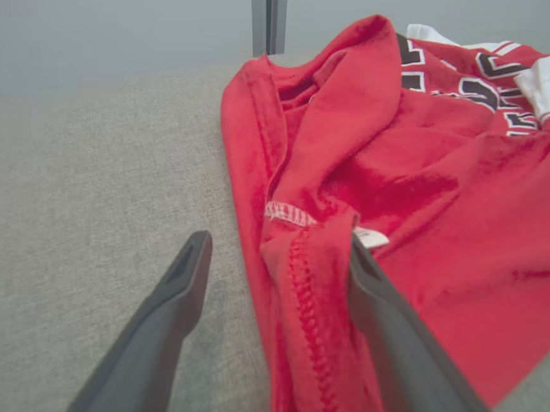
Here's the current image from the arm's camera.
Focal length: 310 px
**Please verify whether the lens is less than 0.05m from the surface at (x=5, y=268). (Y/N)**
N

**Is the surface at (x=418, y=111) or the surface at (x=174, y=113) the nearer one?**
The surface at (x=418, y=111)

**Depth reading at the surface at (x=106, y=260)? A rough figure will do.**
0.13m

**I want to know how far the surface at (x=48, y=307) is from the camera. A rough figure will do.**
0.12m

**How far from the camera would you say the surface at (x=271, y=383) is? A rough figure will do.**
0.10m

